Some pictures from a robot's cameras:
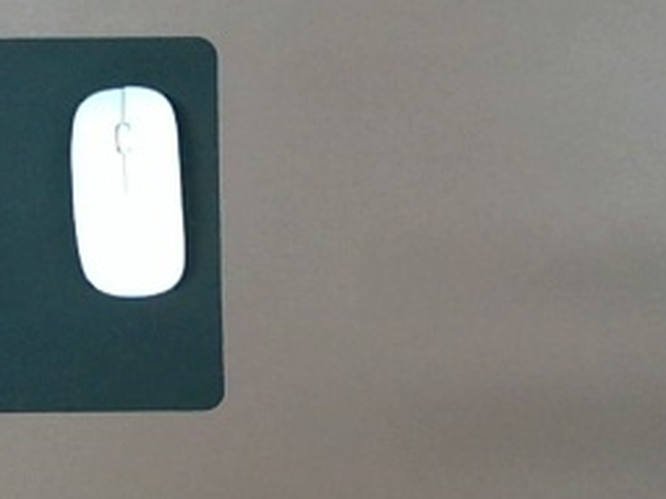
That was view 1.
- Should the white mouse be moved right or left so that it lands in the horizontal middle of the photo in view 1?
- Right.
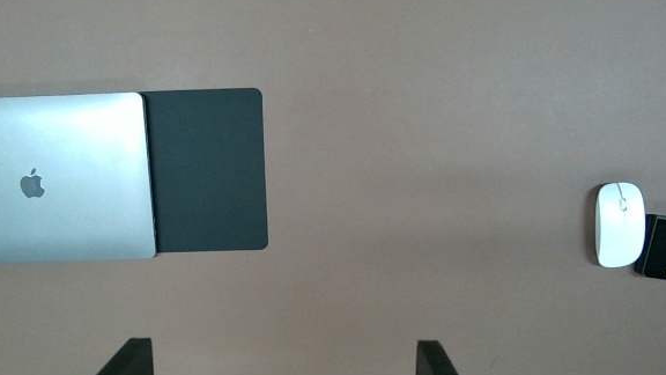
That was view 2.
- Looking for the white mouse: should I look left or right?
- Right.
